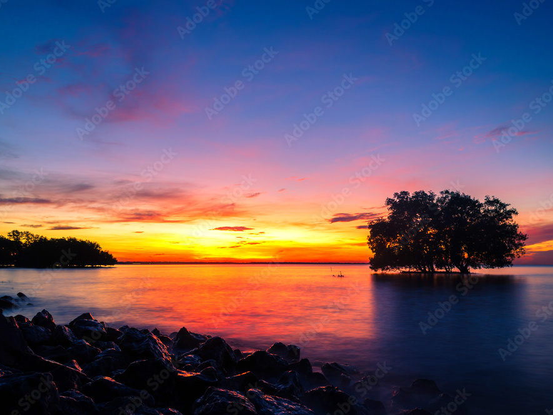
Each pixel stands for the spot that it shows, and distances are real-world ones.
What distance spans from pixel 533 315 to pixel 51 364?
90.2ft

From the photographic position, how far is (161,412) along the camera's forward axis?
19.8 feet

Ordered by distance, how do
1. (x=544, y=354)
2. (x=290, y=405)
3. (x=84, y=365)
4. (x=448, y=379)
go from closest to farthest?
(x=290, y=405) < (x=84, y=365) < (x=448, y=379) < (x=544, y=354)

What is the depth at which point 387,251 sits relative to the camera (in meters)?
72.5

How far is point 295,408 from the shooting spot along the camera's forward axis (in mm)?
6666

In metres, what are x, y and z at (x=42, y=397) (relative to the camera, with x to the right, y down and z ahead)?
(-3.61, 2.93, 5.10)

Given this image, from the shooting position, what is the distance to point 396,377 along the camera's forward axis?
10.7 metres

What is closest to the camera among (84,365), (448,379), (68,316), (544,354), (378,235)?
(84,365)

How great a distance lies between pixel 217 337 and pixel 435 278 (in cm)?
6372

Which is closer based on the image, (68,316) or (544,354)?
(544,354)

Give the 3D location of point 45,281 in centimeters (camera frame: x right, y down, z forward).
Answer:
(-4085, 1319, 5844)

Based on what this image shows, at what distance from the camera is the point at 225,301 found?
32383mm

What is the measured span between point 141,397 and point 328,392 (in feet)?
13.9

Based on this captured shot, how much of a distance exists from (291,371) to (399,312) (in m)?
17.6

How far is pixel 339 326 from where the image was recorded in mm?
19277

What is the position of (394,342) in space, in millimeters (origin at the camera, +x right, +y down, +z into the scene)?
(5521, 6335, 15404)

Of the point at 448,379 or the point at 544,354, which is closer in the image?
the point at 448,379

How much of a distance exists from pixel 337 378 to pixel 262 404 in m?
4.55

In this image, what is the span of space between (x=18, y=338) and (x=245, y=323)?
14351 millimetres

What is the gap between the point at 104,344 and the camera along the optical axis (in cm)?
1181

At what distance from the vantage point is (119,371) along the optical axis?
8.62 metres

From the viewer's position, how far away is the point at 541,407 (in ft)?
27.9

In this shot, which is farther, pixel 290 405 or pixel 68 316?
pixel 68 316
